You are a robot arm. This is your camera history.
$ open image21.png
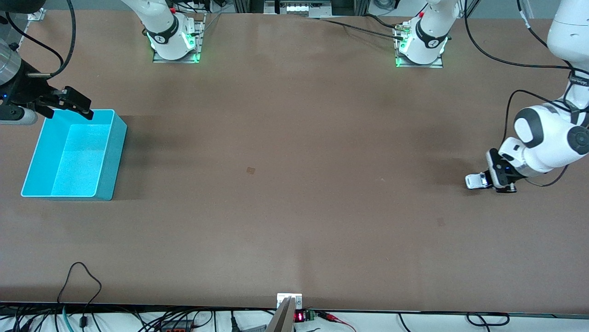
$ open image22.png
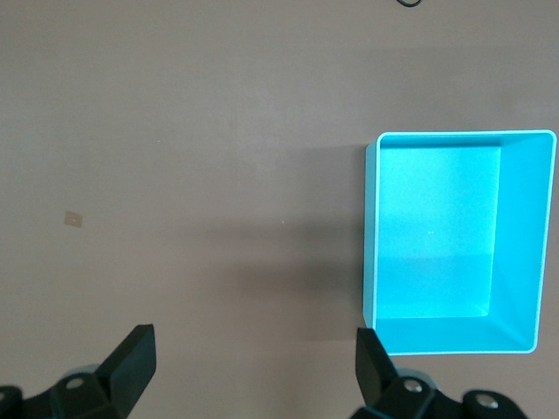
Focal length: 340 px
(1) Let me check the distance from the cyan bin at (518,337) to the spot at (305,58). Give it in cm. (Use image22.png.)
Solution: 53.3 cm
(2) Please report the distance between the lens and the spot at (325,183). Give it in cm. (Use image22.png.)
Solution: 56.7 cm
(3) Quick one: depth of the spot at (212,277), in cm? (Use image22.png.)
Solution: 58.9 cm
